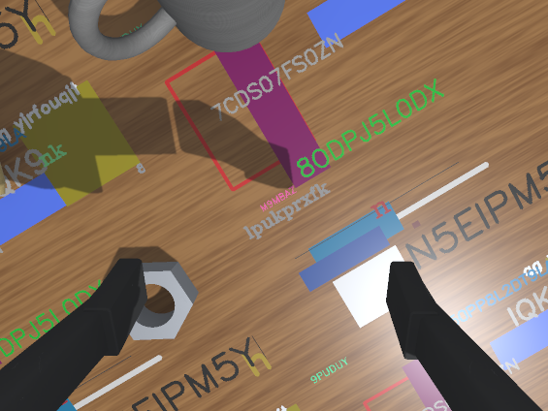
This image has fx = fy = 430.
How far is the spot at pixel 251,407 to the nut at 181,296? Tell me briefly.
Approximately 9.0 cm.
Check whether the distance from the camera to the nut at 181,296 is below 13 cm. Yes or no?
no
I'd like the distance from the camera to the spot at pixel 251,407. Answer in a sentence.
That's 26.7 cm.
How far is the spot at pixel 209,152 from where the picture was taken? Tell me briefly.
Around 24.7 cm.
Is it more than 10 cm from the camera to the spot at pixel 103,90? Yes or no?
yes
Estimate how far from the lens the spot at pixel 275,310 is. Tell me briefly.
Looks like 26.0 cm.
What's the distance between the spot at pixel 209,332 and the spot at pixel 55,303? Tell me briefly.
9.2 cm or so.
